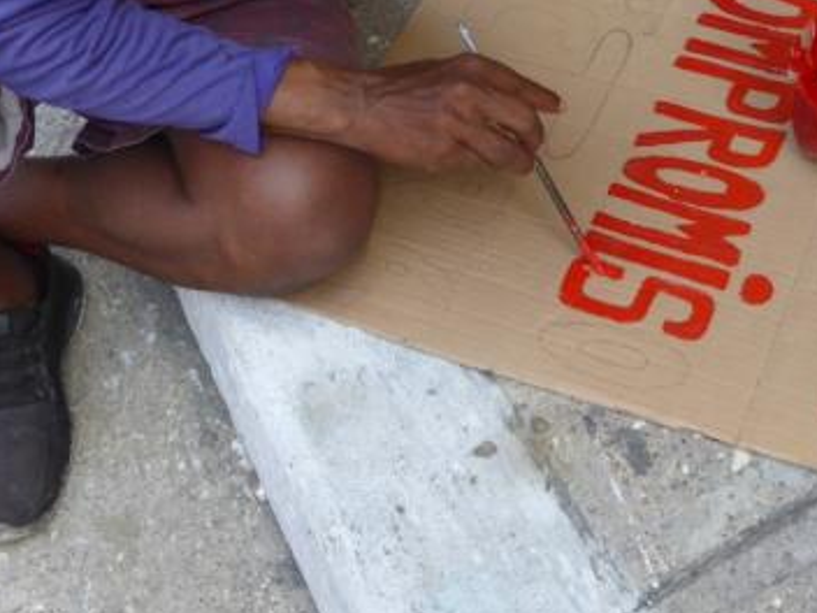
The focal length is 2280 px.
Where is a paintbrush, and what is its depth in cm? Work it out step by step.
Location: (551, 189)
Opposite edges: (458, 22), (602, 275)
Size in the image = √((602 − 458)² + (275 − 22)²) = 291 px
Physical size ≈ 26.4 cm
Depth = focal length × physical size / size in the image = 2280 × 26.4 / 291 = 206.8 cm
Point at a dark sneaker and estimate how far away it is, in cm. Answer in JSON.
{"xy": [12, 412], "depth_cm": 206.2}
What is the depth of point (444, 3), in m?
2.371
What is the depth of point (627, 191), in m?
2.129
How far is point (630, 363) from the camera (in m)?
1.992
